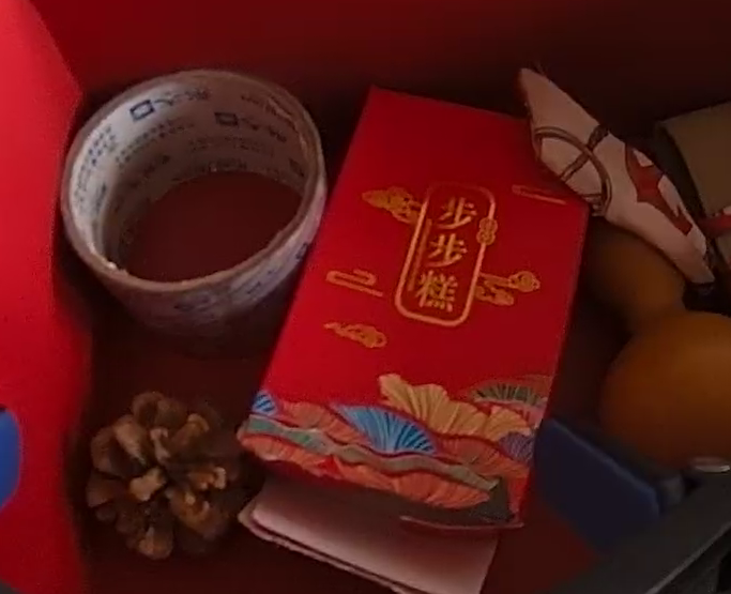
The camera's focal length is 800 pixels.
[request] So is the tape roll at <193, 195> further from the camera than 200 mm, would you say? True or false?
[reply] True
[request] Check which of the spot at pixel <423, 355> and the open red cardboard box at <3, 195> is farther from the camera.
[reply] The spot at pixel <423, 355>
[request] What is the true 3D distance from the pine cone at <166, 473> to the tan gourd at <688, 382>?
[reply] 153 mm
